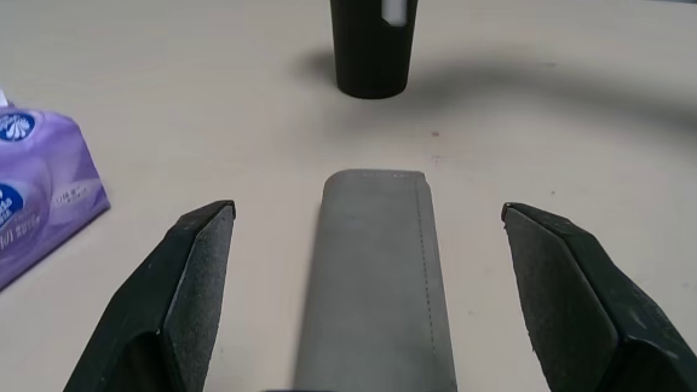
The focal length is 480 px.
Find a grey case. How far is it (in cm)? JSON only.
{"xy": [375, 346], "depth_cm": 17.2}
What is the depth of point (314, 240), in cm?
25.3
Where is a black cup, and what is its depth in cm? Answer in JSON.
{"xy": [373, 50], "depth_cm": 35.9}
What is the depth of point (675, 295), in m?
0.215
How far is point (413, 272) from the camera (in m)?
0.199
